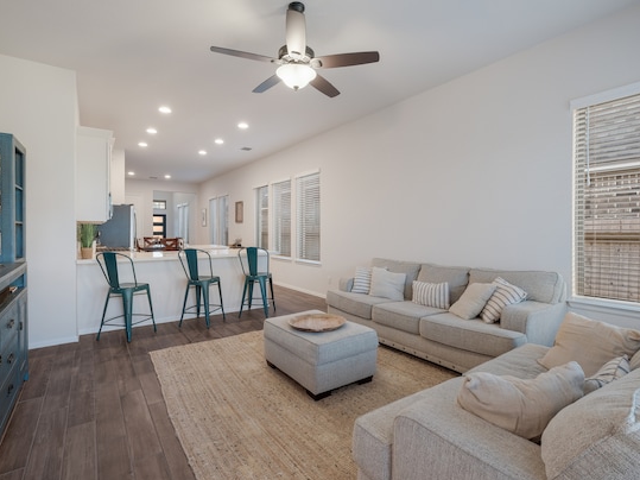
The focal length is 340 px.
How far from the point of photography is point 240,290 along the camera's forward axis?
523 cm

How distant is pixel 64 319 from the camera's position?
3.64 m

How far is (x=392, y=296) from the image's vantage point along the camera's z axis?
12.8 ft

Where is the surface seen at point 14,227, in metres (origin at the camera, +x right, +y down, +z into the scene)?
(-2.51, -0.10, 2.76)

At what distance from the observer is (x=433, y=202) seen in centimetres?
414

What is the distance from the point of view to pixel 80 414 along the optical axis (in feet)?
7.67

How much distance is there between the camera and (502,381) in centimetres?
121

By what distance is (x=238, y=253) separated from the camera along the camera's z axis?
5.14 meters

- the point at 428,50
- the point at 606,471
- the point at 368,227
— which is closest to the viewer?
the point at 606,471

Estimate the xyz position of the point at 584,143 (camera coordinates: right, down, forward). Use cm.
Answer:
(231, -85, 294)

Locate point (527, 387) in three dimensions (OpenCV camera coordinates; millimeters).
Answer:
(717, 509, 1173)

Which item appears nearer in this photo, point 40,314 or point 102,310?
point 40,314

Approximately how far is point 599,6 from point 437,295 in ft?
8.96

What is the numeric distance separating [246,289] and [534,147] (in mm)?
4084

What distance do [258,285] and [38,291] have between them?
2796 mm

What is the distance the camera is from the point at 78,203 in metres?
3.87

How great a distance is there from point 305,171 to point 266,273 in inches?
90.7

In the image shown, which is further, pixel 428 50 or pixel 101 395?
pixel 428 50

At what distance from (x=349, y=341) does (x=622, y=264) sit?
2.32 metres

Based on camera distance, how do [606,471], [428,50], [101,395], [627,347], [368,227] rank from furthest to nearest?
[368,227], [428,50], [101,395], [627,347], [606,471]

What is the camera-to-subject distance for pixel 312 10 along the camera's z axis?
2593 millimetres

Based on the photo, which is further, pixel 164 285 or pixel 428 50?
pixel 164 285

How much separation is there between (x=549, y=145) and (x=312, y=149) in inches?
154
